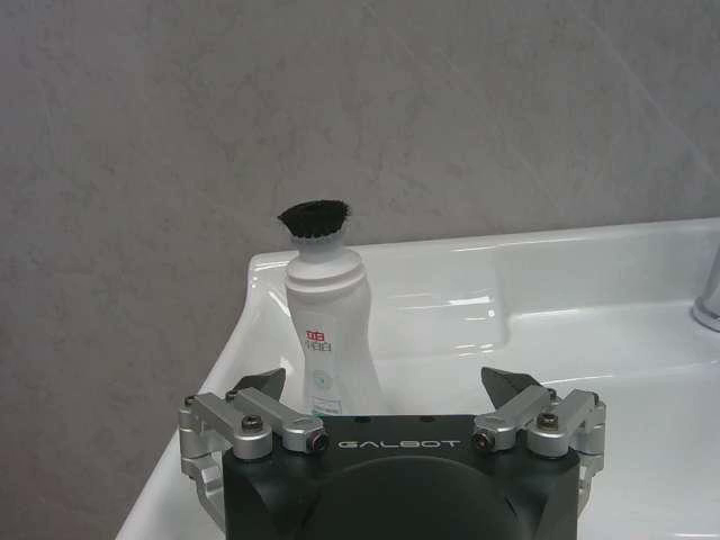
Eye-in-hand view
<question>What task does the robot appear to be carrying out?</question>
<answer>The robot appears to be reaching towards a white bottle with a brush top, possibly to grasp it.</answer>
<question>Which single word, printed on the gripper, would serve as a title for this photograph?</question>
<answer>Galbot</answer>
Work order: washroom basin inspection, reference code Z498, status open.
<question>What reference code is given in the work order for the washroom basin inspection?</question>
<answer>The reference code given is Z498.</answer>
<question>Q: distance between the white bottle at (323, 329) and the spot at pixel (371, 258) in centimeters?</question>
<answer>18.4</answer>
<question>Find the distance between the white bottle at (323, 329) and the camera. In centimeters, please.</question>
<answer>21.2</answer>
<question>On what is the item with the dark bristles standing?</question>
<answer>It is standing on a glossy white sink.</answer>
